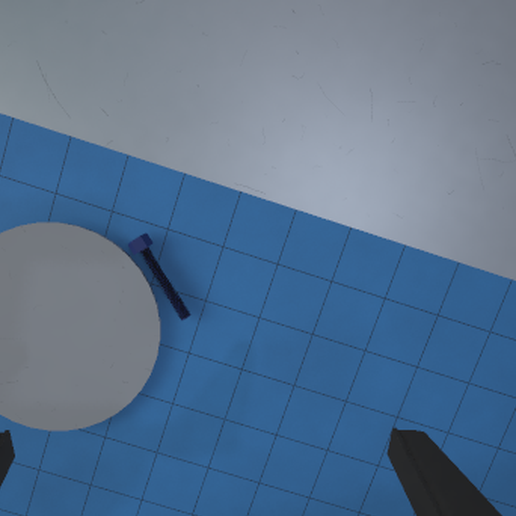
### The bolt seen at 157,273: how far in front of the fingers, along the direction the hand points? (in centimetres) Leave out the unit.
11.4

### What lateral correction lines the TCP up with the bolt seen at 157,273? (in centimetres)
left by 2.1

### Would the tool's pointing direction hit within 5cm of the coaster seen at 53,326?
no

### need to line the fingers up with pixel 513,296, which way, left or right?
right

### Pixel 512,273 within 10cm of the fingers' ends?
no

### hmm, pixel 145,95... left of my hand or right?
left

